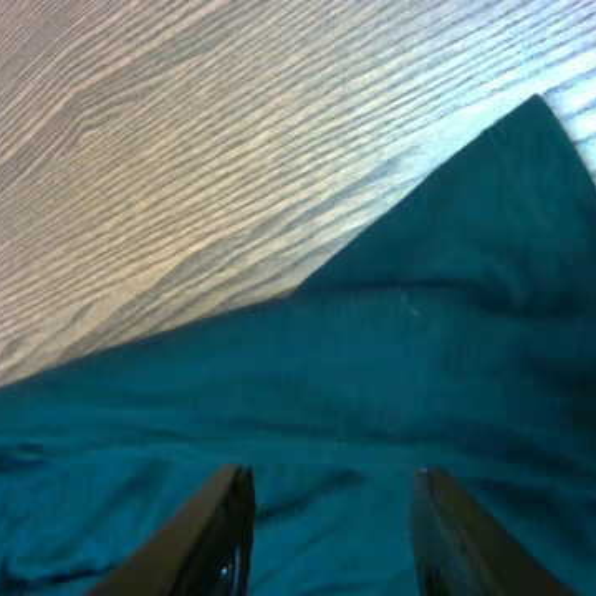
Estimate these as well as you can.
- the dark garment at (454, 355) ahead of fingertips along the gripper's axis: 0.105m
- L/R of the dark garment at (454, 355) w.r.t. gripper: Right
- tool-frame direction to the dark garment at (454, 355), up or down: Down
